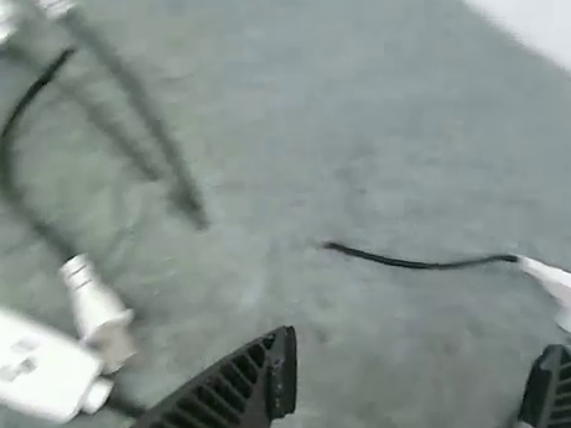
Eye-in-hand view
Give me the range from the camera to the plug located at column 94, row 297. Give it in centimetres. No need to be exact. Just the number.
26

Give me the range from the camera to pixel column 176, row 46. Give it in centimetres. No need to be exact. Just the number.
32

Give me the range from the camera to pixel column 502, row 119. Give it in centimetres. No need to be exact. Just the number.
37

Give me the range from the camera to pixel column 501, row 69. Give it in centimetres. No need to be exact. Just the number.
39

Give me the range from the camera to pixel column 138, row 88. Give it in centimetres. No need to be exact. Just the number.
30

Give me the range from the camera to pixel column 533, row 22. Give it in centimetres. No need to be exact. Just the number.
42

